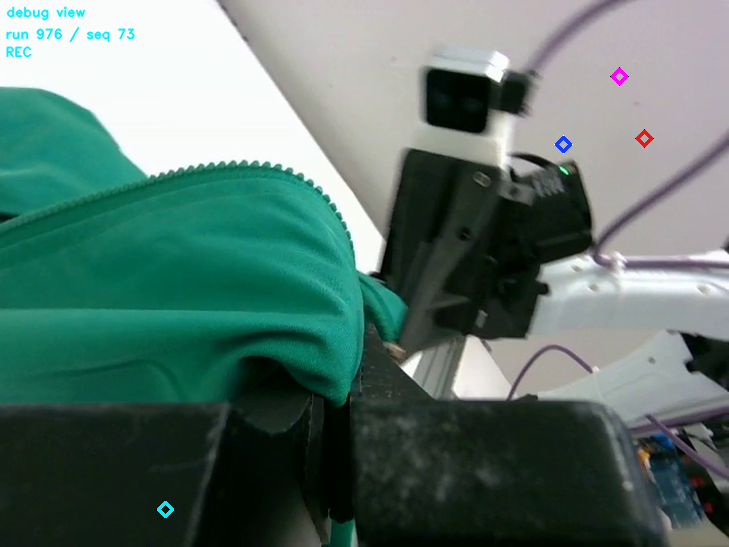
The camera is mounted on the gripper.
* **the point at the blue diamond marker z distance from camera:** 69.9 cm
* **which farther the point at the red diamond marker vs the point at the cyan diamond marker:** the point at the red diamond marker
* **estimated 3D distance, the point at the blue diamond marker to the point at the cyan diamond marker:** 77.3 cm
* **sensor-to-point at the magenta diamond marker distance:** 63.7 cm
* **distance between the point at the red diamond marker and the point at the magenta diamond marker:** 9.8 cm
